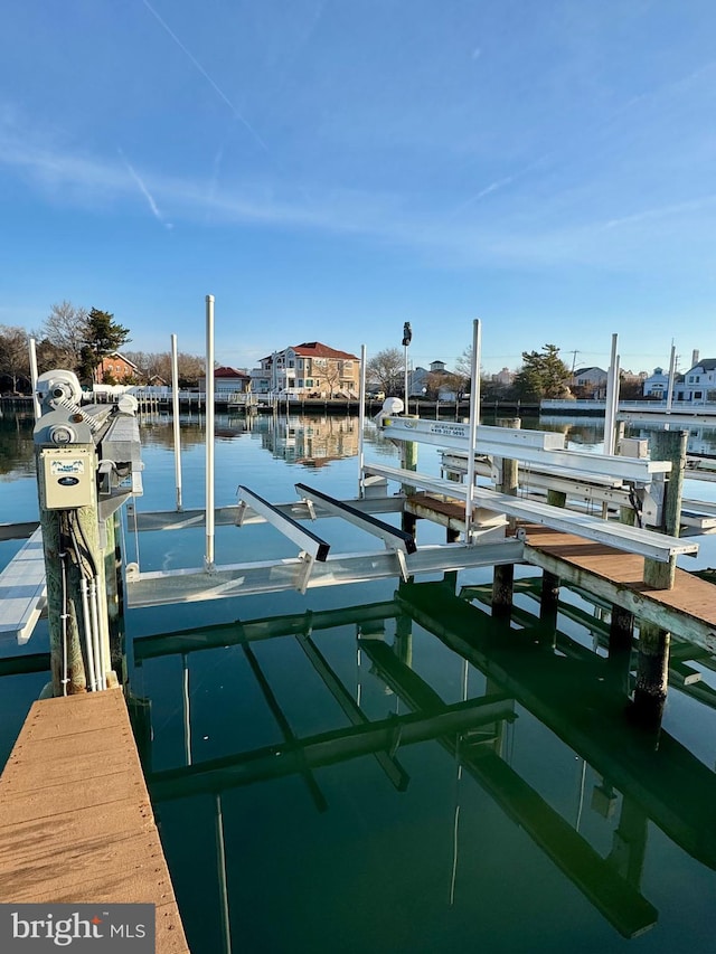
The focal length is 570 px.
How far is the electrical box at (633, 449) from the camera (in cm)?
588.7
